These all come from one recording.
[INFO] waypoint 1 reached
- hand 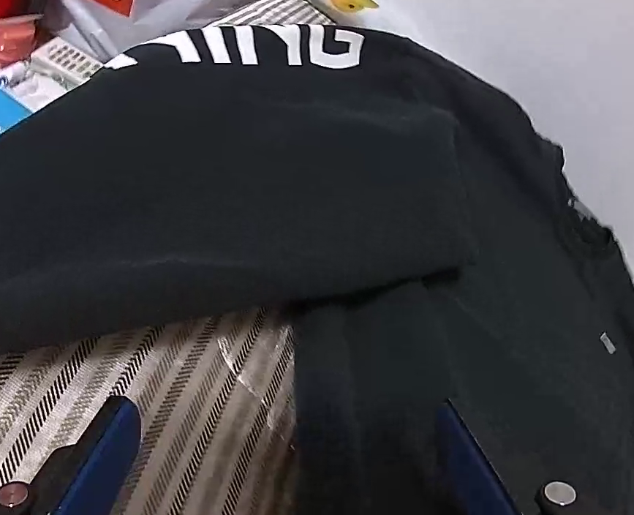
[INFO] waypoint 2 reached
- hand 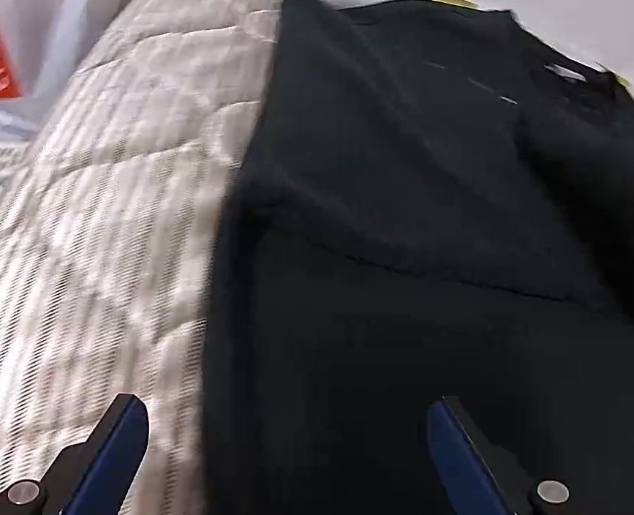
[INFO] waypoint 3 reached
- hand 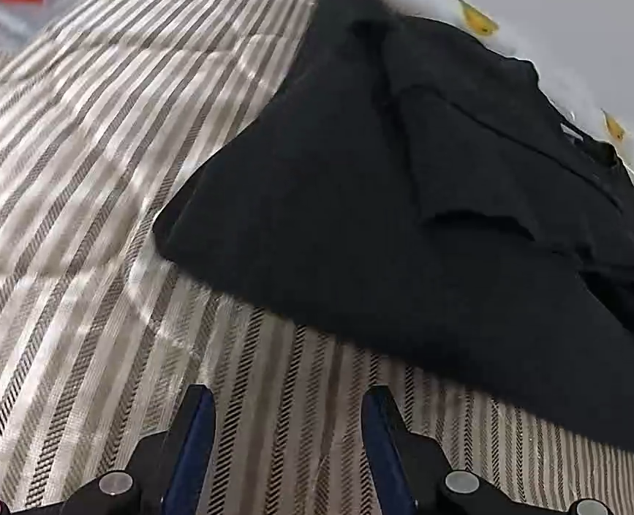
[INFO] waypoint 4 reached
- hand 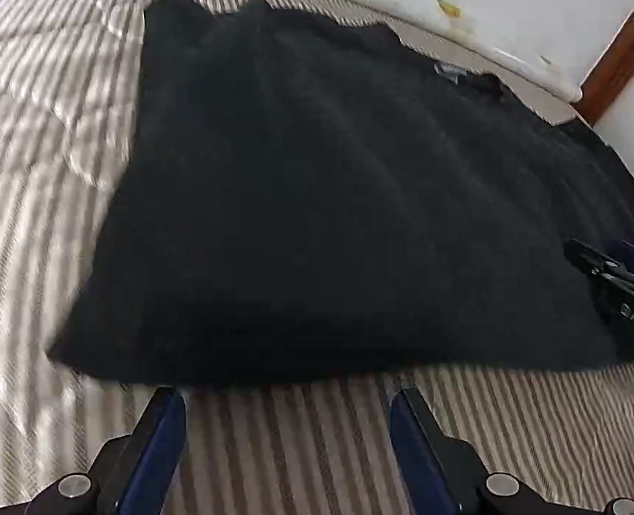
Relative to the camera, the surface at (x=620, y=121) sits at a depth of 74.9 centimetres.
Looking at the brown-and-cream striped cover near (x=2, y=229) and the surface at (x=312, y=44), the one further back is the surface at (x=312, y=44).
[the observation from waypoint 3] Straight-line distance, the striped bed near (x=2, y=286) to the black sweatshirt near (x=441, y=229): 14.2 centimetres.
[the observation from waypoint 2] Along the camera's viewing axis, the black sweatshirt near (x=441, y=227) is 22.4 centimetres out.
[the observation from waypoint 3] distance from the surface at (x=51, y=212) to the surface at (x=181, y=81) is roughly 9.2 centimetres
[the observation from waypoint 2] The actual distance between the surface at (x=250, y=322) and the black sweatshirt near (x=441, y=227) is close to 11.3 centimetres.
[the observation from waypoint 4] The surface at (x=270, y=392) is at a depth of 14.1 centimetres.
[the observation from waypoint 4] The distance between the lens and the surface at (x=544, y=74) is 66.7 centimetres.
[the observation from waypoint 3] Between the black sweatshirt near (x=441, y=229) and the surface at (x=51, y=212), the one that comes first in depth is the surface at (x=51, y=212).
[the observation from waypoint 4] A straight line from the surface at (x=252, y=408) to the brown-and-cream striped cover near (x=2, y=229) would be 11.0 centimetres long.
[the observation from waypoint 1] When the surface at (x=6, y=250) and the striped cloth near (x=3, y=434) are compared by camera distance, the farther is the surface at (x=6, y=250).
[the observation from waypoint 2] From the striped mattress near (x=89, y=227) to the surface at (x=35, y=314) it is 4.8 centimetres.
